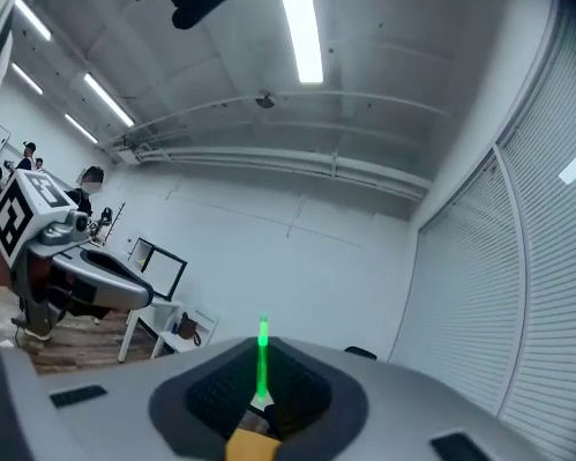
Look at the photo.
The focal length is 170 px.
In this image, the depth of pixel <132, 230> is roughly 273 cm.
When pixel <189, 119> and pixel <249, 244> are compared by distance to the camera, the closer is pixel <249, 244>.
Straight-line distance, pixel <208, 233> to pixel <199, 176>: 141 cm.
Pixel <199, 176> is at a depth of 308 cm.
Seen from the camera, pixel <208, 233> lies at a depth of 243 cm.
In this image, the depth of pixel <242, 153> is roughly 222 cm.
